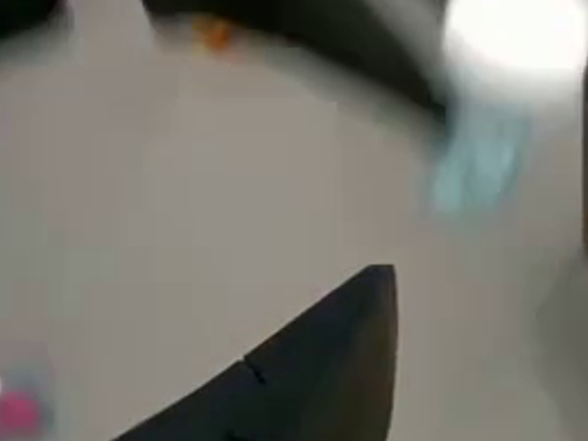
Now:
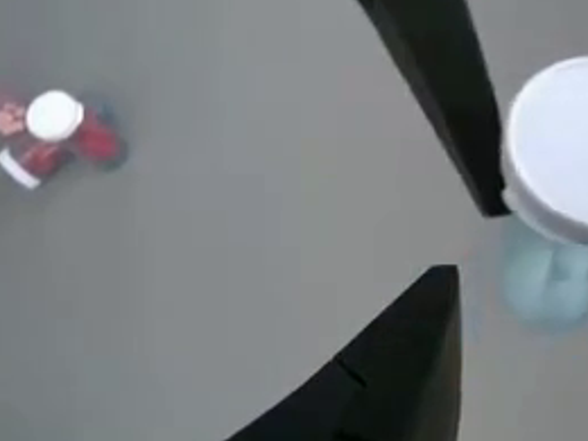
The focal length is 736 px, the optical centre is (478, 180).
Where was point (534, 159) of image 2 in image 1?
moved
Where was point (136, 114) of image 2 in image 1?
[55, 373]
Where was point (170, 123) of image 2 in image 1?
[91, 371]
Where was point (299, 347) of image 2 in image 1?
out of view
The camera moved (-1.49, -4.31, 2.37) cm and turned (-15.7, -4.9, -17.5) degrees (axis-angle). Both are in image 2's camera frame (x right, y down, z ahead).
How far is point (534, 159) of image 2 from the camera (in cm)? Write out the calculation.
Same point in image 1: it moved, so can't triangulate
Depth by eye ~ 9.2 cm
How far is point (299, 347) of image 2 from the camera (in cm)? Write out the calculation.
Same point in image 1: out of view, so can't triangulate
Depth by eye ~ 39.4 cm
